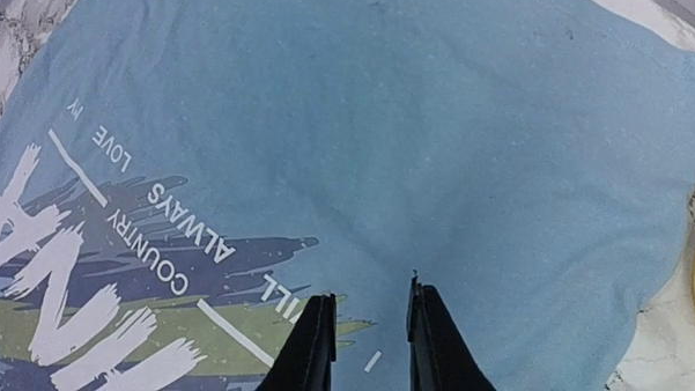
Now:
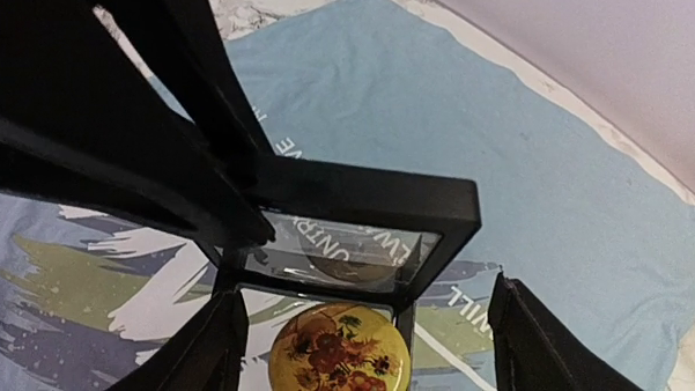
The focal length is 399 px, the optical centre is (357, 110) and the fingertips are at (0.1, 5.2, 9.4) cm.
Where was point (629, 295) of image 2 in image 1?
[555, 246]
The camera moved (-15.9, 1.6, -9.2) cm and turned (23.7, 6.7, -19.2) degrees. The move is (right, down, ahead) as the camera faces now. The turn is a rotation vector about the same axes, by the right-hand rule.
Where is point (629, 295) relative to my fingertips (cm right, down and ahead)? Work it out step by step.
Match in image 1: (555, 246)
Lens distortion: too large to triangulate
Depth ≈ 22.2 cm
Right of the camera ≈ 19.9 cm
Down from the camera ≈ 13.5 cm
From the fingertips = (right, down, depth) - fingertips = (19.9, 13.5, 22.2) - (0.1, 5.2, 9.4) = (19.8, 8.3, 12.8) cm
Between the fingers? no
